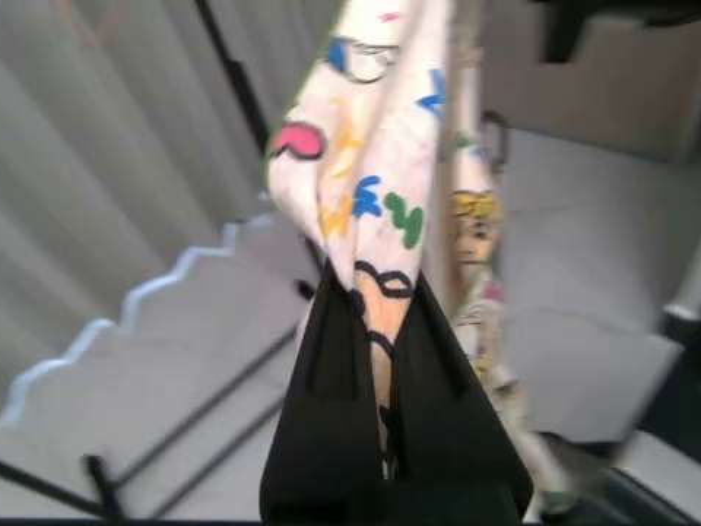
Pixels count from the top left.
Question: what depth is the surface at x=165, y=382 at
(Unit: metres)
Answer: 1.300m, roughly.

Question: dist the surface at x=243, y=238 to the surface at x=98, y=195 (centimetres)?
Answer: Roughly 48.8cm in a straight line.

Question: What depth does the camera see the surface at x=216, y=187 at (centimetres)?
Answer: Close to 153.0cm.

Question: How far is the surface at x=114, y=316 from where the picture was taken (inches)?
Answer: Depth: 57.8in.

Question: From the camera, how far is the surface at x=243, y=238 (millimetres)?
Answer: Its depth is about 1630mm.

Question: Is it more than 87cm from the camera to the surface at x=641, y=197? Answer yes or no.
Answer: yes

